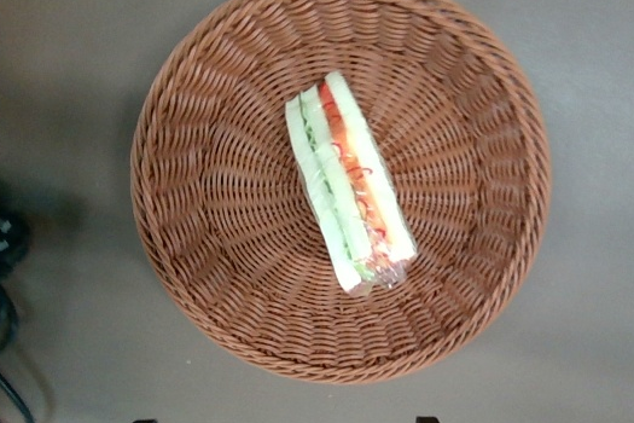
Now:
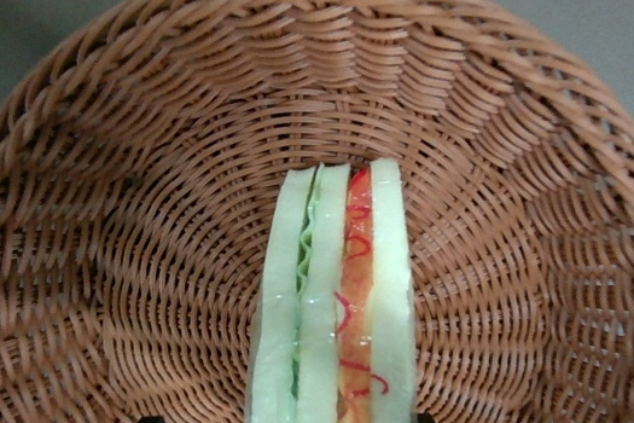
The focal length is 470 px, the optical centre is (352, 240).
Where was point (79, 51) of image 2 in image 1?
[163, 84]
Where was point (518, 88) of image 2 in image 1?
[379, 4]
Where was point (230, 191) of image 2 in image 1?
[260, 131]
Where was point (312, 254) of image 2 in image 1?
[313, 133]
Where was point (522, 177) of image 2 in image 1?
[411, 51]
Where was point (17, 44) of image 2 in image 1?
[115, 104]
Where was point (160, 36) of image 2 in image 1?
[196, 59]
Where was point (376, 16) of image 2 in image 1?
[294, 1]
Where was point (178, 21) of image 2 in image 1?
[202, 47]
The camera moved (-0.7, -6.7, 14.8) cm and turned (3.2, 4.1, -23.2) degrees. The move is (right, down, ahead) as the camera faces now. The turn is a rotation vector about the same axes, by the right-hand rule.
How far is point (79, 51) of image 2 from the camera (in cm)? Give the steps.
Same point in image 1: (163, 84)
Lens distortion: small
With the camera's turn undone = (163, 84) rotated by (-3.2, -4.1, 23.2) degrees = (201, 40)
Parallax in x = 201 - 79 = 122 px
Pixels from centre = 201 - 352 = -151 px
Depth = (focal length * move right - pixels from centre * move ahead) / parallax = (470 * (-0.7) - (-151) * 14.8) / 122 = (-329 - (-2234.8)) / 122 = 1905.8 / 122 = 15.6 cm
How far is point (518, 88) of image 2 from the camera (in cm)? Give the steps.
Same point in image 1: (379, 4)
Lens distortion: small
With the camera's turn undone = (379, 4) rotated by (-3.2, -4.1, 23.2) degrees = (429, 59)
Parallax in x = 429 - 518 = -89 px
Pixels from centre = 429 - 352 = 77 px
Depth = (focal length * move right - pixels from centre * move ahead) / parallax = (470 * (-0.7) - 77 * 14.8) / (-89) = (-329 - 1139.6) / (-89) = -1468.6 / (-89) = 16.5 cm
